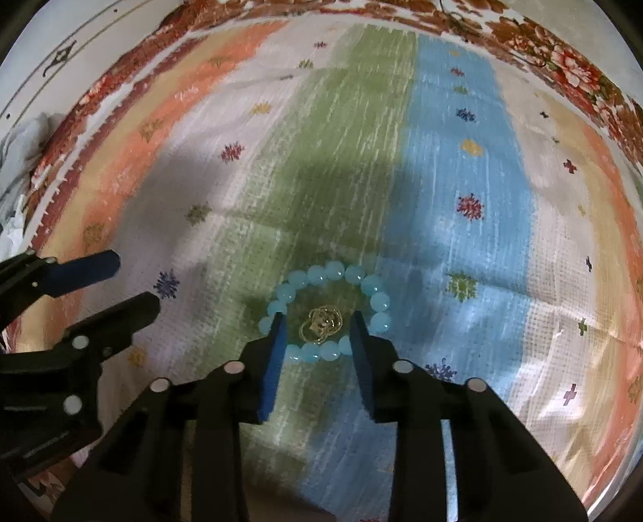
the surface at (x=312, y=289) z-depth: 5.8 inches
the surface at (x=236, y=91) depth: 8.6 inches
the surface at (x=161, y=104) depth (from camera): 9.1 inches
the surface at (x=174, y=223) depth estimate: 6.7 inches
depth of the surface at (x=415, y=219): 6.1 inches
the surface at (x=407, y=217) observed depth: 6.2 inches
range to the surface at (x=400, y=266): 5.8 inches
